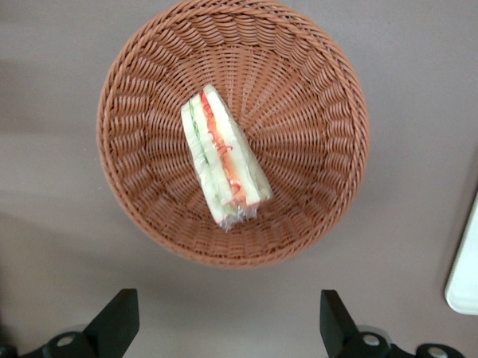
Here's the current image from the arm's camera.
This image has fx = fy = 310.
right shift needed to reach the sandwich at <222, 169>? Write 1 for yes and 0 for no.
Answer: 0
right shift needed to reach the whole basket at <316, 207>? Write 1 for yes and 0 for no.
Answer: 1
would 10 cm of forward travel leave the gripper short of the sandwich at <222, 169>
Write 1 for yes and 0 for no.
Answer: 1
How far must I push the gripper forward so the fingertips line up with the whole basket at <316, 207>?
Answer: ~21 cm.
